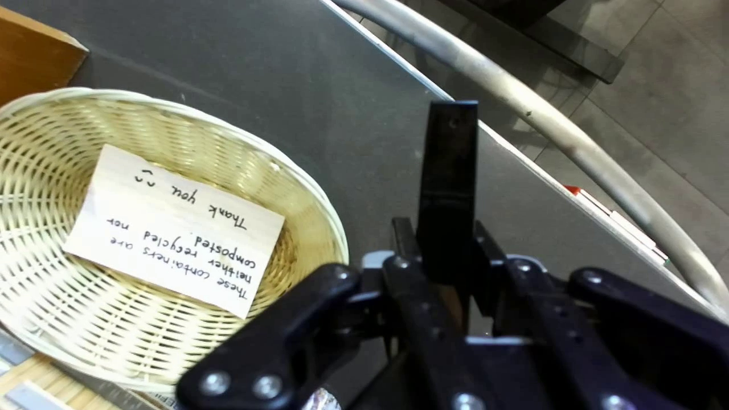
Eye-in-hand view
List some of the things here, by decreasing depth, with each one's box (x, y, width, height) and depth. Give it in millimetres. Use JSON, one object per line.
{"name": "metal rail", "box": [333, 0, 396, 322], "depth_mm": 368}
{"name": "white paper note", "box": [63, 145, 221, 173], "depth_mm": 278}
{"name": "white wicker basket", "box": [0, 88, 349, 304], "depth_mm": 263}
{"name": "brown wooden box", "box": [0, 7, 88, 98], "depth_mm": 240}

